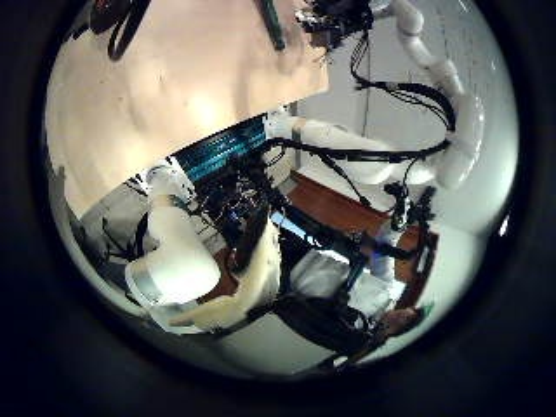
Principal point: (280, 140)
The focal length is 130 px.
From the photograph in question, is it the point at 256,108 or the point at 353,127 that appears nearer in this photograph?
the point at 256,108

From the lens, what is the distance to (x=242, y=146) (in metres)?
0.468

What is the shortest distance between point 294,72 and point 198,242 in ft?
1.927

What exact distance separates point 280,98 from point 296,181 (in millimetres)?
1598

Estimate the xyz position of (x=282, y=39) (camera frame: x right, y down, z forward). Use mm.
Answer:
(7, -337, 365)

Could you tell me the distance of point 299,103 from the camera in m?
1.444

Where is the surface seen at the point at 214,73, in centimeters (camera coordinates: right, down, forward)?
(-16.7, -17.2, 29.1)

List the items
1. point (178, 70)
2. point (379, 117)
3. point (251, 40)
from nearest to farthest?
point (178, 70)
point (251, 40)
point (379, 117)

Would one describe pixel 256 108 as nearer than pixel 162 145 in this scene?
No

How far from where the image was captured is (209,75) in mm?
283

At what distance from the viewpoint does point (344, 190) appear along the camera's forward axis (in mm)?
1420

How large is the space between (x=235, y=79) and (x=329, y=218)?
5.074ft

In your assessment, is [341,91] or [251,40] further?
[341,91]

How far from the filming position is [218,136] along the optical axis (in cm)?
39.2

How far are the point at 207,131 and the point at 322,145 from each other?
1.027 feet

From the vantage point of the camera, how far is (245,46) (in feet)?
1.054

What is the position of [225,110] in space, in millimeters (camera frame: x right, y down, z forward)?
(-152, -84, 341)

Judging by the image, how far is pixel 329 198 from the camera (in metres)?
1.483

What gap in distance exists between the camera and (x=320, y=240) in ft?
1.798

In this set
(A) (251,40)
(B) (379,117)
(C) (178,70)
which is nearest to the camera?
(C) (178,70)

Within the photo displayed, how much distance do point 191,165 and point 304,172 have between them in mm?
1644

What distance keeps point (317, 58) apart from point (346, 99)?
25.35 inches

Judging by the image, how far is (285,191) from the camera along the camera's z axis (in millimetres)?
1726
